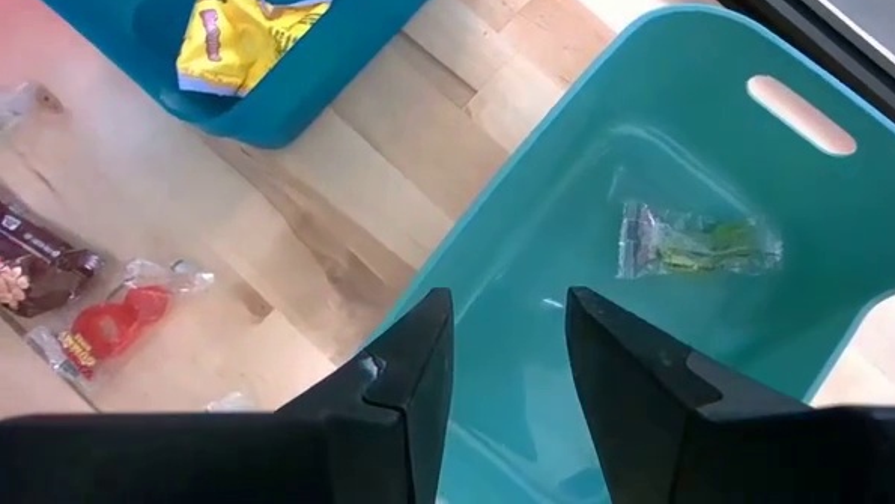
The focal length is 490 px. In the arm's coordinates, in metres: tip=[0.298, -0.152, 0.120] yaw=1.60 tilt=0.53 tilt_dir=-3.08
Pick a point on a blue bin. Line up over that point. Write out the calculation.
Blue bin: pixel (125, 2)
Where the gripper would land: (503, 314)
Error right in the picture ≈ -0.189 m
Error up in the picture ≈ 0.153 m
Picture right, in the arm's axes = (cos(yaw), sin(yaw)) = (cos(1.60), sin(1.60)) = (-0.029, 1.000)
Picture up, in the arm's axes = (-sin(yaw), cos(yaw)) = (-1.000, -0.029)
Move = error right * picture right + error up * picture up = -0.189 * (-0.029, 1.000) + 0.153 * (-1.000, -0.029) = (-0.148, -0.193) m
Target = tip + move = (0.298, -0.152) + (-0.148, -0.193) = (0.150, -0.345) m
Distance to move = sqrt((-0.148)^2 + (-0.193)^2) = 0.243 m
Lined up already (within 0.02 m)? 0.243 >= 0.02, so no
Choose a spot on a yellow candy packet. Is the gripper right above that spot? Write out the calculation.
Yellow candy packet: pixel (242, 32)
Where the gripper would land: (503, 314)
Error right in the picture ≈ -0.122 m
Error up in the picture ≈ 0.130 m
Picture right, in the arm's axes = (cos(yaw), sin(yaw)) = (cos(1.60), sin(1.60)) = (-0.029, 1.000)
Picture up, in the arm's axes = (-sin(yaw), cos(yaw)) = (-1.000, -0.029)
Move = error right * picture right + error up * picture up = -0.122 * (-0.029, 1.000) + 0.130 * (-1.000, -0.029) = (-0.126, -0.126) m
Target = tip + move = (0.298, -0.152) + (-0.126, -0.126) = (0.172, -0.278) m
Distance to move = sqrt((-0.126)^2 + (-0.126)^2) = 0.178 m
Lined up (within 0.02 m)? 0.178 >= 0.02, so no
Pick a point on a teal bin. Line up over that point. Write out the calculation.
Teal bin: pixel (661, 136)
Where the gripper would land: (503, 314)
Error right in the picture ≈ 0.077 m
Error up in the picture ≈ 0.086 m
Picture right, in the arm's axes = (cos(yaw), sin(yaw)) = (cos(1.60), sin(1.60)) = (-0.029, 1.000)
Picture up, in the arm's axes = (-sin(yaw), cos(yaw)) = (-1.000, -0.029)
Move = error right * picture right + error up * picture up = 0.077 * (-0.029, 1.000) + 0.086 * (-1.000, -0.029) = (-0.088, 0.075) m
Target = tip + move = (0.298, -0.152) + (-0.088, 0.075) = (0.210, -0.077) m
Distance to move = sqrt((-0.088)^2 + 0.075^2) = 0.116 m
Lined up already (within 0.02 m)? 0.116 >= 0.02, so no
